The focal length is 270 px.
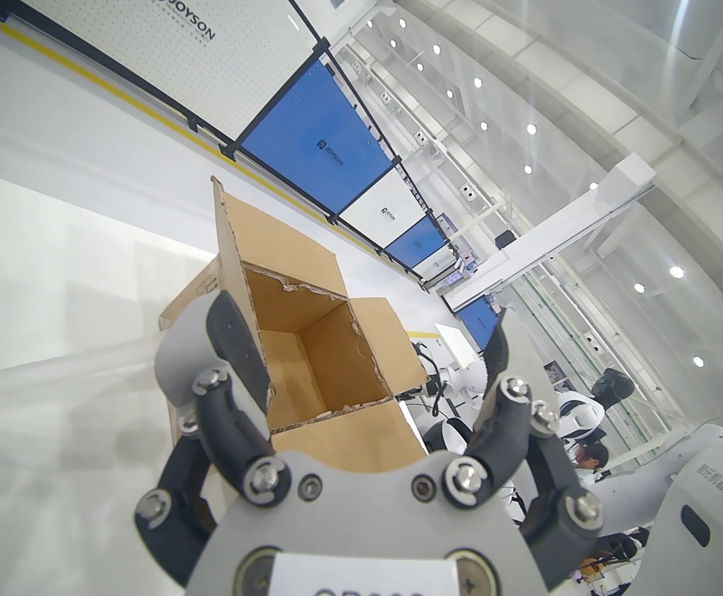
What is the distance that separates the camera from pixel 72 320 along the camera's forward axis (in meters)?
0.311

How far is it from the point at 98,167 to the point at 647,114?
21.413ft

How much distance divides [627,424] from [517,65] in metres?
7.344

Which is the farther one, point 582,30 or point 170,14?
point 582,30

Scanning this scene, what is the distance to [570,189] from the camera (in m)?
4.996

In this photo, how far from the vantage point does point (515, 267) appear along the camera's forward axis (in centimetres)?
498.9

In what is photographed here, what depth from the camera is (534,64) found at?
4.534 metres

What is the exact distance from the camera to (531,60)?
14.925 feet

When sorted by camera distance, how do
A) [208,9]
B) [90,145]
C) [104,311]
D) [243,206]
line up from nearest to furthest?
[104,311] < [243,206] < [90,145] < [208,9]

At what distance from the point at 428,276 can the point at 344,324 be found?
528.0 cm

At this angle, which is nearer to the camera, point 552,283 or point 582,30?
point 582,30

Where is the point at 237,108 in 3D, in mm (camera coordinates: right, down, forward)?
(-977, -1453, 1984)

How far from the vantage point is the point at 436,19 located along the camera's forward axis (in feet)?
17.780

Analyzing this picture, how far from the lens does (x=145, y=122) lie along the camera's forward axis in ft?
5.376

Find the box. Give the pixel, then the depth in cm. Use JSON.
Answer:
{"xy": [315, 338], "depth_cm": 61.7}

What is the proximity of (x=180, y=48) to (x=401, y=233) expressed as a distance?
10.471 feet

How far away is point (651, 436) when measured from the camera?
4.756m

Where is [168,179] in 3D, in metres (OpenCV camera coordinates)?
(-1.165, -0.707, 1.538)
